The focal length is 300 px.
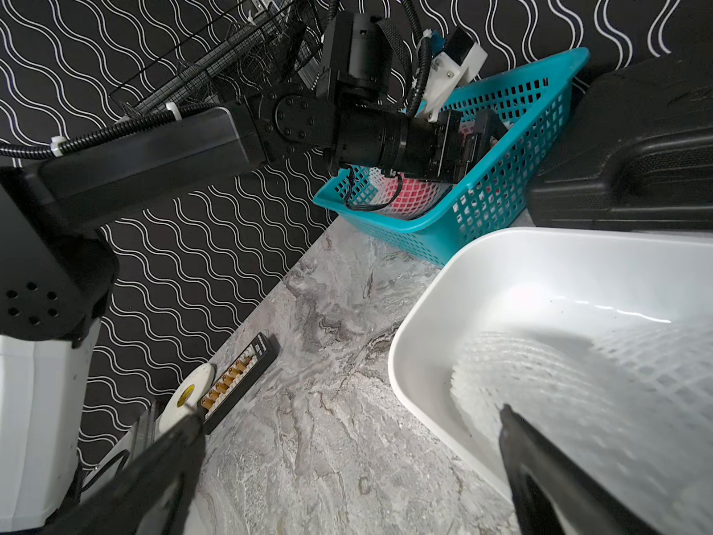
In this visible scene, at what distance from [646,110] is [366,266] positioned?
0.353 m

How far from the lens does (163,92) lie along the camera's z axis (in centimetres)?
54.9

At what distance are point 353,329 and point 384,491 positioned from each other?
18.7 cm

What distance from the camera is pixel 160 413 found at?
609mm

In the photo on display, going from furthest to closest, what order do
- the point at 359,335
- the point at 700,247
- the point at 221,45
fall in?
the point at 221,45
the point at 359,335
the point at 700,247

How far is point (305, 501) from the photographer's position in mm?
277

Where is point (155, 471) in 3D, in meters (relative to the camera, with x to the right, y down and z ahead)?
(-0.050, 0.047, 0.074)

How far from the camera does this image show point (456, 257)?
0.887 feet

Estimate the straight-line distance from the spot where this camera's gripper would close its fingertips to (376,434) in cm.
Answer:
20.6

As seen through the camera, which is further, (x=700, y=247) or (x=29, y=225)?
(x=29, y=225)

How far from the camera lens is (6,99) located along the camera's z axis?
464 millimetres

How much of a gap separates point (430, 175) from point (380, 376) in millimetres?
220

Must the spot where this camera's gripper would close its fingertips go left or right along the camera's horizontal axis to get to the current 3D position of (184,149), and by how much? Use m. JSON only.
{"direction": "left", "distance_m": 0.144}

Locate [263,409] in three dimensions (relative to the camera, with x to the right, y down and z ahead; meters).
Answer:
(-0.125, 0.177, 0.404)

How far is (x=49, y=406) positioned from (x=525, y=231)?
1.411 feet

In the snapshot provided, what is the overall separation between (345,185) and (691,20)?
17.85 inches

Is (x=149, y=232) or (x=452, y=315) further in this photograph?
(x=149, y=232)

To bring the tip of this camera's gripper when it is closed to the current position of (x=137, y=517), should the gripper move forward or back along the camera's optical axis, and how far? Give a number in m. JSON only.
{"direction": "back", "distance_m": 0.026}

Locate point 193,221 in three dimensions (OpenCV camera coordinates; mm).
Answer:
(-343, -91, 627)

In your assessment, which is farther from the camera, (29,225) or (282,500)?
(282,500)

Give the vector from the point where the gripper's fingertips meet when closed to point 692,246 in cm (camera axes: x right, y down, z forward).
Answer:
(18.1, -5.9, 6.6)

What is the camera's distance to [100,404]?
23.17 inches

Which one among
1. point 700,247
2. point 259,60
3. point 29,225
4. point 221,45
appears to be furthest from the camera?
point 259,60

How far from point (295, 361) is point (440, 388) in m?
0.237

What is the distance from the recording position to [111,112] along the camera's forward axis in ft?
1.739

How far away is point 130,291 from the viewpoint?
23.15 inches

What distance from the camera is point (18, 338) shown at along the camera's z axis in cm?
23.2
